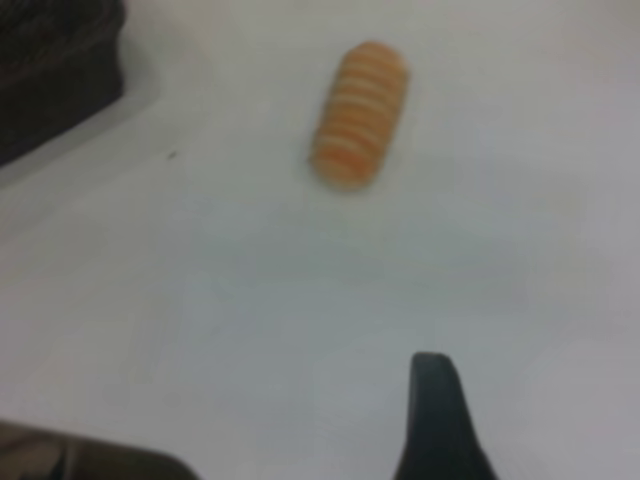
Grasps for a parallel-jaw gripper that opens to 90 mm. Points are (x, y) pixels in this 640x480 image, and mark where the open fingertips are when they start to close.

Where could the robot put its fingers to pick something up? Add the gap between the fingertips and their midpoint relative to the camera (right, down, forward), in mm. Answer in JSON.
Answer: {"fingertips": [[313, 113], [407, 134]], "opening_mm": 85, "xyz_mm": [39, -106, 530]}

